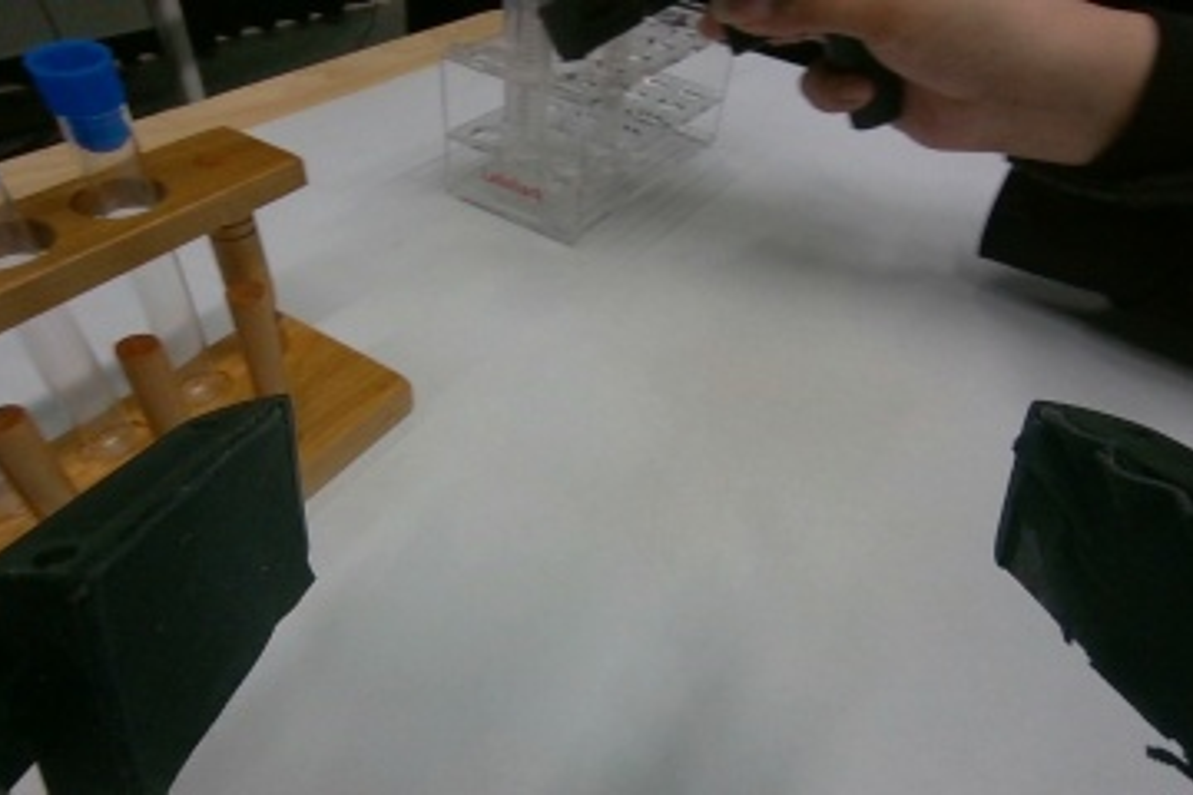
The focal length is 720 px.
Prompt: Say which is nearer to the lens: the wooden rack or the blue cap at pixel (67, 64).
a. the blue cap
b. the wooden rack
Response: a

